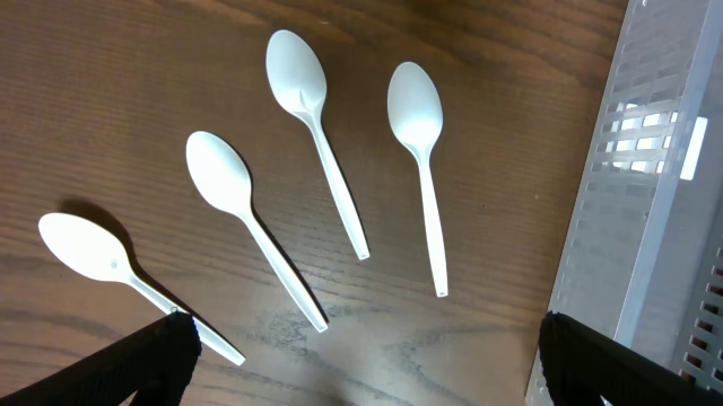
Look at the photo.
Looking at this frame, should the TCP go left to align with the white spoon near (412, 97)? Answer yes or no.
No.

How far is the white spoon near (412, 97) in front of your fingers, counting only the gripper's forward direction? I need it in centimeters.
Approximately 18.8 cm.

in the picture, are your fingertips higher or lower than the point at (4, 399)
Higher.

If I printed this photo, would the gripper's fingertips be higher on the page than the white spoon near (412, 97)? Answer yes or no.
No.

